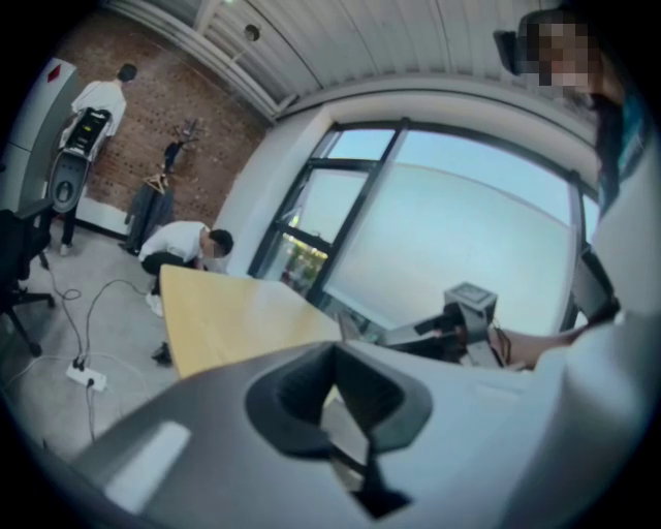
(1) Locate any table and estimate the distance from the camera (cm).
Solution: (228, 315), 39.6 cm
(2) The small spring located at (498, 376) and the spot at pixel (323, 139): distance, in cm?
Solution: Not found
